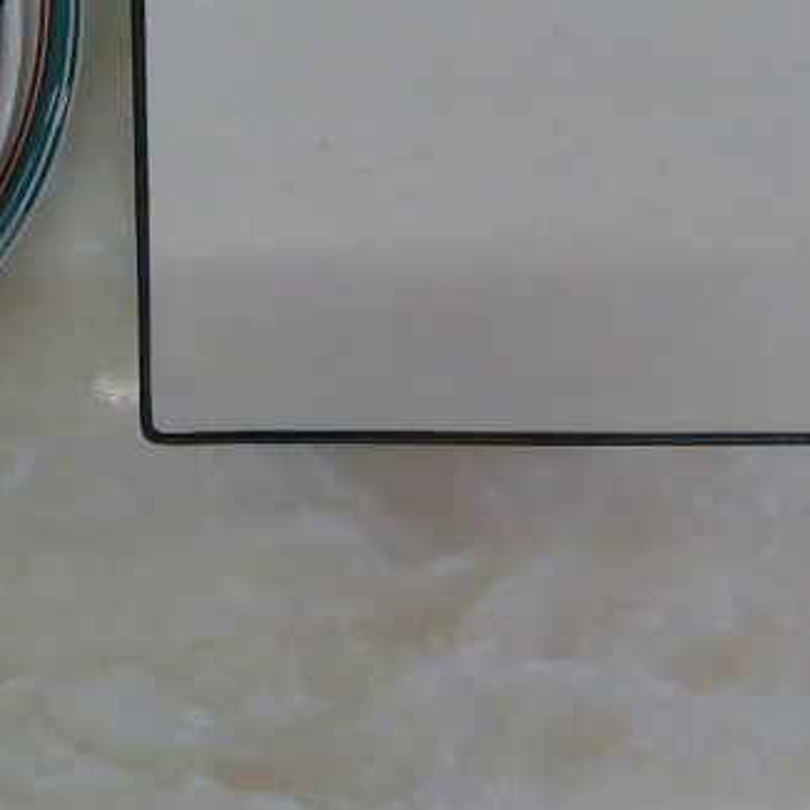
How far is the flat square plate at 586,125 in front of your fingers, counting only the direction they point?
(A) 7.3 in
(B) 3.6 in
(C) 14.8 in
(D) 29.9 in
A
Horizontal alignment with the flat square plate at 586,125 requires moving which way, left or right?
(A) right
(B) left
A
